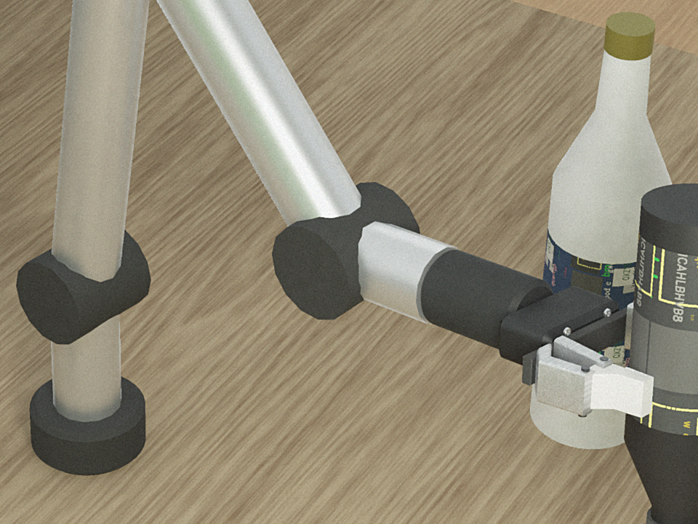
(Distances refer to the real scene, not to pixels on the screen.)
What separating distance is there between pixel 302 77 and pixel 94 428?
52.3 cm

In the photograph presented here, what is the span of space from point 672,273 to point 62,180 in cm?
44.5

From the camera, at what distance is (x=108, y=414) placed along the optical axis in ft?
5.215

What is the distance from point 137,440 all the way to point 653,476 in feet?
1.533

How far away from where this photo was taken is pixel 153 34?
2067 millimetres

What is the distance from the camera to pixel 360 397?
65.88 inches

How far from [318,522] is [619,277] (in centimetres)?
24.6

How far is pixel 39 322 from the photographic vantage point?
1.544 meters

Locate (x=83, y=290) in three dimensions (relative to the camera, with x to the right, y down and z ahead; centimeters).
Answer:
(-16.3, 1.8, 151.4)

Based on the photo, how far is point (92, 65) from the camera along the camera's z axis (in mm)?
1416

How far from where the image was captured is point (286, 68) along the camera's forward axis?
4.465 feet

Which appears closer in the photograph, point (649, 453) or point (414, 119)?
point (649, 453)

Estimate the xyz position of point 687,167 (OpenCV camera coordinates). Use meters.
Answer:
(0.264, -0.074, 1.926)

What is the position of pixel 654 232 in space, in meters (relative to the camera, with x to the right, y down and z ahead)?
(0.147, -0.014, 1.186)

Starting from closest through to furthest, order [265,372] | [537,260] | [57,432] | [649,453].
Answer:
1. [649,453]
2. [57,432]
3. [265,372]
4. [537,260]

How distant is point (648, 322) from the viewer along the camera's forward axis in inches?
47.34

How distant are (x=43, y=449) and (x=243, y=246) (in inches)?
11.26

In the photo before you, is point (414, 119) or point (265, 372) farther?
point (414, 119)

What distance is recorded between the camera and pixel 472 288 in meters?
1.295

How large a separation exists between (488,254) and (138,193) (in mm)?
272

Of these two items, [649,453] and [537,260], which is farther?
[537,260]

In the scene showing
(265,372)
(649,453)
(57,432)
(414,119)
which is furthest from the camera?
(414,119)

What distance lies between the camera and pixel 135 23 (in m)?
1.403
